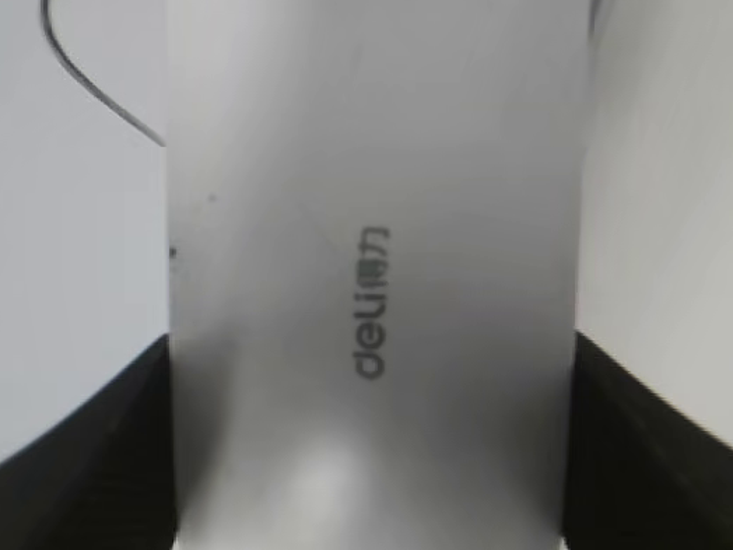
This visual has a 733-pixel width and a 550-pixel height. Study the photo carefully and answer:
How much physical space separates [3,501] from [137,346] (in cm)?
19.1

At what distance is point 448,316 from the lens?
4.01 inches

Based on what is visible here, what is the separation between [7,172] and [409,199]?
197 mm

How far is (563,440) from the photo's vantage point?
0.344 feet

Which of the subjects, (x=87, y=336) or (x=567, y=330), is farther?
(x=87, y=336)

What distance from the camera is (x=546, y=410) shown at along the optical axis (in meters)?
0.10

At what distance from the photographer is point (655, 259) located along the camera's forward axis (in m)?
0.26

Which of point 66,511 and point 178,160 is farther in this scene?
point 178,160

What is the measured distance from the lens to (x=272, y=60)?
0.10 m

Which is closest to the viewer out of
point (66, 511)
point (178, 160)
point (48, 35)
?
point (66, 511)

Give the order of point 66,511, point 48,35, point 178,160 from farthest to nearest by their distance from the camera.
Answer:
point 48,35 → point 178,160 → point 66,511

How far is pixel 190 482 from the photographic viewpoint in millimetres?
108

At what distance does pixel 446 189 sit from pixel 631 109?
6.97 inches

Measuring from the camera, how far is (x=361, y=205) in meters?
0.10

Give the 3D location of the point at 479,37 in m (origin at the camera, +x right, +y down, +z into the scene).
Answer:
(0.016, -0.034, 0.095)

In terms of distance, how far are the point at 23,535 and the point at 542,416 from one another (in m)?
0.07

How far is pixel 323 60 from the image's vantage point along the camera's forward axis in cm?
9.5

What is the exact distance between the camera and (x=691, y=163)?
0.827ft

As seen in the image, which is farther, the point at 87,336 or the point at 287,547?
the point at 87,336

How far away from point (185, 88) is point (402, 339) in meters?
0.05

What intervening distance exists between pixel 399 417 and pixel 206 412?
0.03 m

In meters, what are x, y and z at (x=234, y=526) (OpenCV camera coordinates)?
(-0.020, 0.038, 0.108)

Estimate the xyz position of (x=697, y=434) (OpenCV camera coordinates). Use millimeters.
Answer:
(40, 19, 84)
